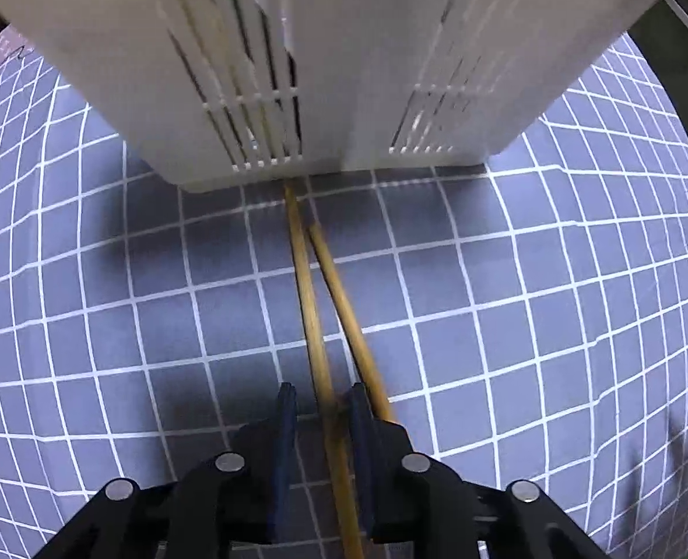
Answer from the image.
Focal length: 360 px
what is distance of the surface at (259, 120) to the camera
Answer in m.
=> Around 0.090 meters.
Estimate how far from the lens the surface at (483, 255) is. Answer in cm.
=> Around 13.9 centimeters.
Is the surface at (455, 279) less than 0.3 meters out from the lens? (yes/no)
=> Yes.
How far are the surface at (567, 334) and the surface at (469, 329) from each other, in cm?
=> Around 5.1 centimeters.
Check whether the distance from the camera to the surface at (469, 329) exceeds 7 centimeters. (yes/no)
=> Yes.
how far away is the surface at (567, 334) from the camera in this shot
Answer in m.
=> Around 0.137 meters.
